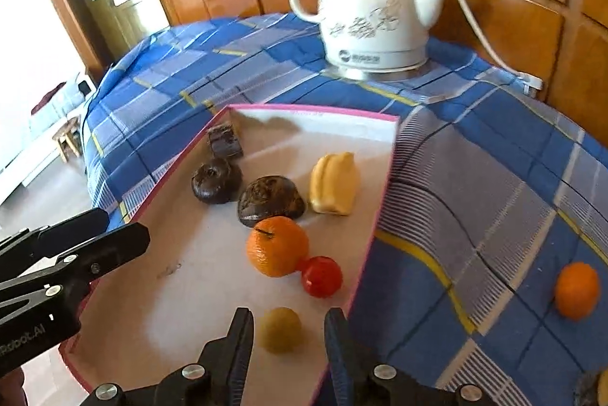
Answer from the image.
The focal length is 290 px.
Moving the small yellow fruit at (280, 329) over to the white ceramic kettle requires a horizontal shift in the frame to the right.
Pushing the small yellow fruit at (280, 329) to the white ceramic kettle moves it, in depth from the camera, farther
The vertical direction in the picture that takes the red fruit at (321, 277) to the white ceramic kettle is up.
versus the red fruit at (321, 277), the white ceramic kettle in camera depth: farther
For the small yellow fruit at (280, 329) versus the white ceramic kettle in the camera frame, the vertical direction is down.
